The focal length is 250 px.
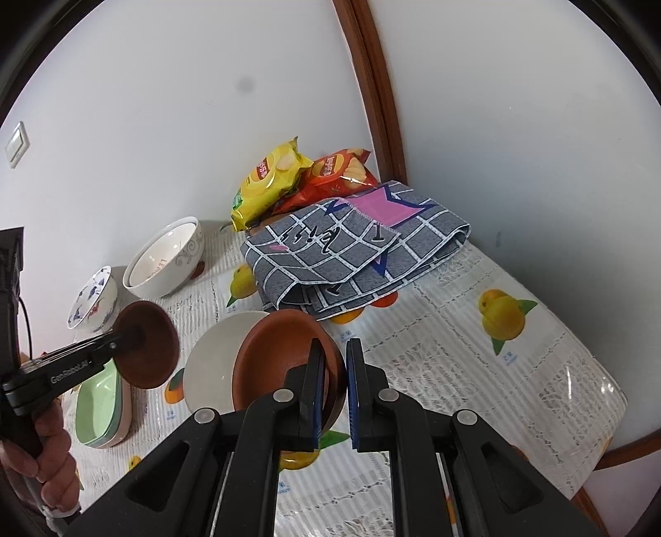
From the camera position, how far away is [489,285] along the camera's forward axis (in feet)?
0.855

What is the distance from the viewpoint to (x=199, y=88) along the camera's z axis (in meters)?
0.337

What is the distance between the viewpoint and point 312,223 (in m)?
0.349

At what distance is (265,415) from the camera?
0.220 feet

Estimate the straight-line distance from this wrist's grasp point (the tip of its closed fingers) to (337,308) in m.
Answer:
0.147

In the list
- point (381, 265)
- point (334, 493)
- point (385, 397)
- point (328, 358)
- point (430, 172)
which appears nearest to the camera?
point (385, 397)

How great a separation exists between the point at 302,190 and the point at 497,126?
346 mm

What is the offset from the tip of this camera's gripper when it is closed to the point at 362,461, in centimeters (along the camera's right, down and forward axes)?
(2.1, 11.6, 4.8)

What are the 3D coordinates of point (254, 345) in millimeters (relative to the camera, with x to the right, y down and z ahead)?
(-46, 36, 134)

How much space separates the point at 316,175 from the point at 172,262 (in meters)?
0.285

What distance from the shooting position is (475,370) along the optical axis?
0.204m

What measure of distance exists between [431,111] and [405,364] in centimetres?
44.5

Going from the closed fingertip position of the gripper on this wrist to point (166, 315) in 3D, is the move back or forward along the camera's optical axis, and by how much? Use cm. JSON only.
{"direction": "forward", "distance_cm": 3.9}

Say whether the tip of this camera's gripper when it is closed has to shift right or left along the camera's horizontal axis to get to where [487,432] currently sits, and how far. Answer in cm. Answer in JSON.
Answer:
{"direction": "right", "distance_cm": 4.4}

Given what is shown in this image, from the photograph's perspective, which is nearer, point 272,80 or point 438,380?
point 438,380

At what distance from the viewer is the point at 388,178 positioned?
59.7 cm

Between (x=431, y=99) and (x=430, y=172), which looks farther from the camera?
(x=430, y=172)

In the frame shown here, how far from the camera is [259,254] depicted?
0.309 meters

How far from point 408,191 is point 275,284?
0.791 feet

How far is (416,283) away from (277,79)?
1.576 feet

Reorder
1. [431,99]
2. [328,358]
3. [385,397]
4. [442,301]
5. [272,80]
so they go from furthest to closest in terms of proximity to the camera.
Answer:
[272,80] > [431,99] > [442,301] > [328,358] > [385,397]

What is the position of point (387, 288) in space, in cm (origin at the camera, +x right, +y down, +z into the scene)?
(5.9, 0.8, 28.6)

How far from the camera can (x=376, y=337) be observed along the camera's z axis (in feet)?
0.847

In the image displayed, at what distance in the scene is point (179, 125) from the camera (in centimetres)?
36.6

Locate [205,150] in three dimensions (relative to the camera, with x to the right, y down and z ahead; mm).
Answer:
(-268, -270, 424)

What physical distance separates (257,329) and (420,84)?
500 mm
